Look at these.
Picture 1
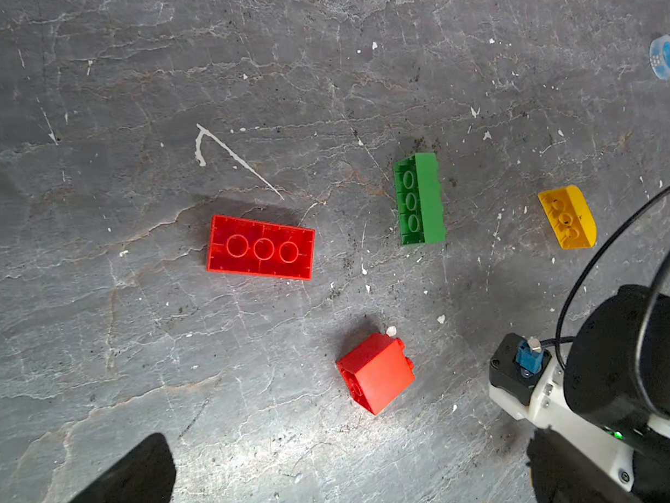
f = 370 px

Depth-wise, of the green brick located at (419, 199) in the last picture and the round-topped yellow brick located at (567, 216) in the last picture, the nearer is the green brick.
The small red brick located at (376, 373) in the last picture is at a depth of 247 millimeters.
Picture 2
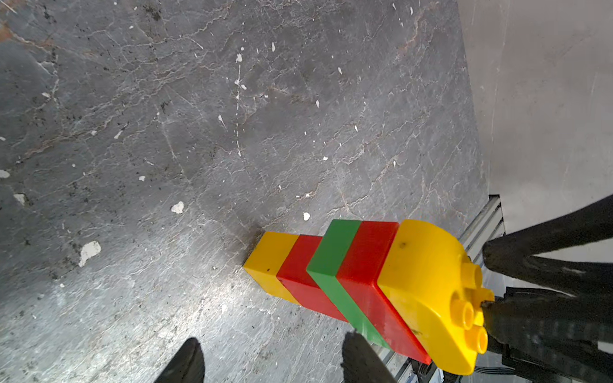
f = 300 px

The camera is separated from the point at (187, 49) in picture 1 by 238 millimeters.
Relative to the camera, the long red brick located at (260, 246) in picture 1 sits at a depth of 234 millimeters.
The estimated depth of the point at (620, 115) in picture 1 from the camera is 435 millimeters.
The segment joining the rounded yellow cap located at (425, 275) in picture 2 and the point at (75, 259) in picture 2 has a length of 163 millimeters.
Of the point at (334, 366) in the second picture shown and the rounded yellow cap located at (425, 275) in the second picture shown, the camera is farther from the point at (334, 366) in the second picture shown.
